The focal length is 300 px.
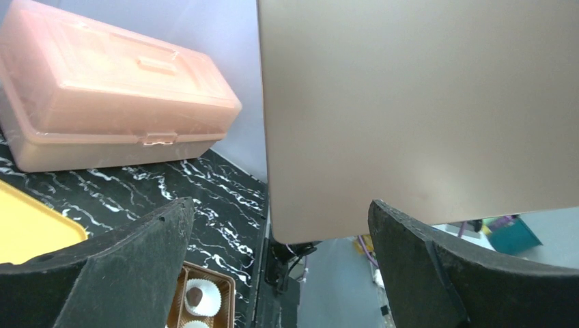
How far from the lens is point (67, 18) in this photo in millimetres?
490

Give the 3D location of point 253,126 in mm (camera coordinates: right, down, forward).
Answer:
(-93, -124, 902)

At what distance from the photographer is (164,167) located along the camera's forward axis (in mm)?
720

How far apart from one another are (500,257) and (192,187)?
729mm

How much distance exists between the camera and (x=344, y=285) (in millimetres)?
920

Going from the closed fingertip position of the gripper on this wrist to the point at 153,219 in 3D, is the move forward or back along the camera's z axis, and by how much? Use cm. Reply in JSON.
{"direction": "back", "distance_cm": 4.4}

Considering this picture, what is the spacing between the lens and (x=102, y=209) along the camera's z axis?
1.801 feet

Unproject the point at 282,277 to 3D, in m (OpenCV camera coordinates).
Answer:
(-0.005, 0.283, 0.753)

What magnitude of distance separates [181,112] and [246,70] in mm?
275

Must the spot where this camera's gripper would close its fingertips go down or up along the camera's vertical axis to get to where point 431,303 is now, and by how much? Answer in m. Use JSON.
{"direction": "down", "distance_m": 0.022}

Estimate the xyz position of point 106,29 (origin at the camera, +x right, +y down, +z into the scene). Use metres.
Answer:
(-0.329, -0.253, 0.539)

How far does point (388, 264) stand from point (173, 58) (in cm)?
65.0

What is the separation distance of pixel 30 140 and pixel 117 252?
49.5cm

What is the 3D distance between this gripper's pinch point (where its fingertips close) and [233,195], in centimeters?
70.1

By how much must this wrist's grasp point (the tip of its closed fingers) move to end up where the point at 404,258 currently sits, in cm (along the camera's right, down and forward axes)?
(4.5, 1.5, -4.5)

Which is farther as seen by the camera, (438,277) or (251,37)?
(251,37)

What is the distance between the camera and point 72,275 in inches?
2.51

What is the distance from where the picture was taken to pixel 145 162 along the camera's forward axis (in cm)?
67.0

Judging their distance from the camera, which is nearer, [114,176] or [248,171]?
[114,176]

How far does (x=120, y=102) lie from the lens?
1.593ft

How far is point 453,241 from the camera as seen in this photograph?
0.088 m

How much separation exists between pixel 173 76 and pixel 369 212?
56.9cm

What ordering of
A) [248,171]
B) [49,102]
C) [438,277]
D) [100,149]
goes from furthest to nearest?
[248,171] > [100,149] > [49,102] > [438,277]

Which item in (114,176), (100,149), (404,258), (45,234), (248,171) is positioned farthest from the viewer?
(248,171)

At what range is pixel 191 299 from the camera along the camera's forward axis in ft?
1.779

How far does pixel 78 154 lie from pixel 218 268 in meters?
0.352
